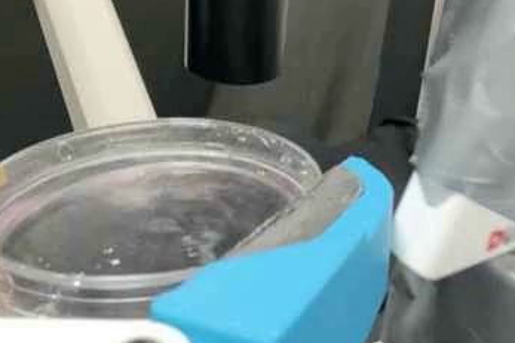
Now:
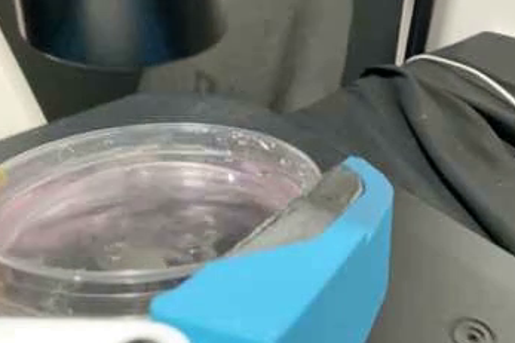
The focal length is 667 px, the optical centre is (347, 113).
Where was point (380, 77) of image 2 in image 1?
[395, 127]
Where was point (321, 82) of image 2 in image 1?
[351, 133]
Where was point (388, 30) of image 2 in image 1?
[408, 94]
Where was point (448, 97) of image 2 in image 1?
hidden
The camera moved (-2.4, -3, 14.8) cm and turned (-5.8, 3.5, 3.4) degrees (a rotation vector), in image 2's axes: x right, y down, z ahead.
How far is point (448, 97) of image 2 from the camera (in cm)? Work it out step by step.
Same point in image 1: hidden, so can't triangulate
Depth ≈ 62.9 cm
